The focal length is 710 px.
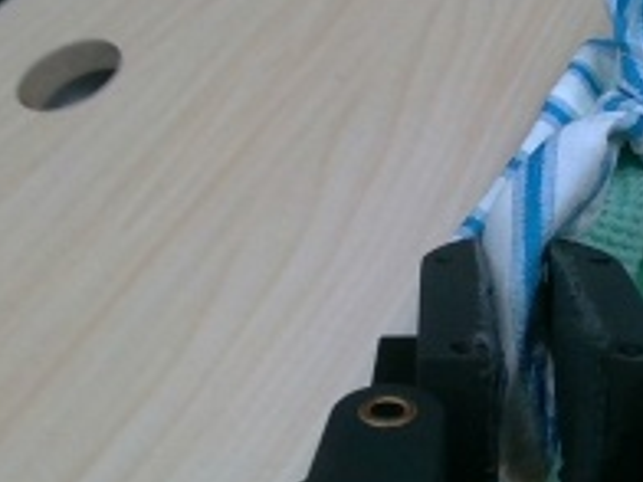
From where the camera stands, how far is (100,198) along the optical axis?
30.0 centimetres

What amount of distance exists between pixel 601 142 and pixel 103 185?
9.66 inches

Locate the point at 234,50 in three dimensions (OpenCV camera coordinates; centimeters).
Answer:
(-3.8, -8.6, 33.7)

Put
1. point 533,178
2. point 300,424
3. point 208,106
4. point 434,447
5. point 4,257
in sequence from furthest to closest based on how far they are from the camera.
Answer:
point 208,106 → point 4,257 → point 300,424 → point 533,178 → point 434,447

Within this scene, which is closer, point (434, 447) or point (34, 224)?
point (434, 447)

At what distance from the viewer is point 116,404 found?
23.9 cm

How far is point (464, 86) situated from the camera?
283mm

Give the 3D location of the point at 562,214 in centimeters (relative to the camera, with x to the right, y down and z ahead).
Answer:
(3.3, -0.4, 9.3)

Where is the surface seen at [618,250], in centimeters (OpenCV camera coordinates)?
(4.4, 0.1, 10.0)

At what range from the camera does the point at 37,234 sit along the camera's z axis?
29.7 centimetres

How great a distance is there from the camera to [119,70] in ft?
1.151

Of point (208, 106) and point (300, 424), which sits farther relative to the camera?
point (208, 106)

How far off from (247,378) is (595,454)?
0.554 feet

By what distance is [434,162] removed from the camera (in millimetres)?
263

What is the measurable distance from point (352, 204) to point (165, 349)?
0.263ft

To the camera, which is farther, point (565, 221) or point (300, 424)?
point (300, 424)

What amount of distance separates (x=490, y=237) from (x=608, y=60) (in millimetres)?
33

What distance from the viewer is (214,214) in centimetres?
27.7

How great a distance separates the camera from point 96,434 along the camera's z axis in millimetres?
234

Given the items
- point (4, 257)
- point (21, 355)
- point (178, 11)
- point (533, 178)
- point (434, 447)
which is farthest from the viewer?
point (178, 11)

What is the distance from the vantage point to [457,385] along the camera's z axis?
0.239 ft

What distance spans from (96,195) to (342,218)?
4.11 inches

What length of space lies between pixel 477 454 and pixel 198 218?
21.6 centimetres
